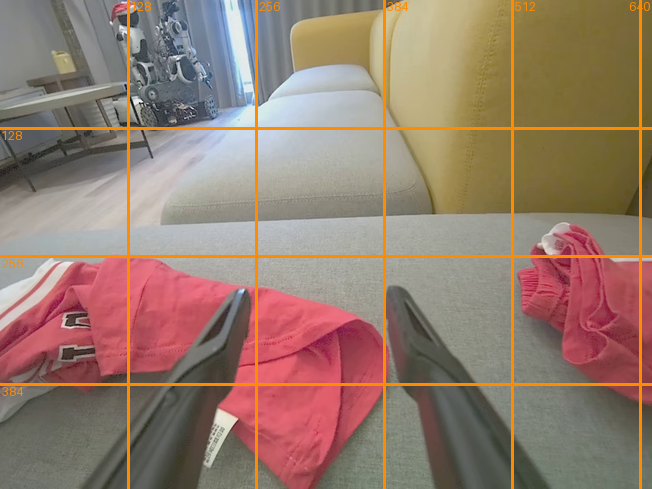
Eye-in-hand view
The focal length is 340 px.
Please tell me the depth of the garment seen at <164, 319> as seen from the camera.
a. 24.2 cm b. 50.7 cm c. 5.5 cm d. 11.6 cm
a

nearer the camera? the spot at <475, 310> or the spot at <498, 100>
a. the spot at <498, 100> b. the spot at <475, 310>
b

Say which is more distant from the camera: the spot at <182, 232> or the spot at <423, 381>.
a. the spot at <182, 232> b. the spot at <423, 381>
a

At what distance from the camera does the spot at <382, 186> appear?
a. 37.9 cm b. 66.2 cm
b

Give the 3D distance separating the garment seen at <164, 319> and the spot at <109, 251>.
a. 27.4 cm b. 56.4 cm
a

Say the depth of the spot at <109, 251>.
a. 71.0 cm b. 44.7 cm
b

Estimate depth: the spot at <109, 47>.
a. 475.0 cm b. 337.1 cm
b

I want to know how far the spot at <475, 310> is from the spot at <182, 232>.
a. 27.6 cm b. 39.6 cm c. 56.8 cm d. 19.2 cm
b

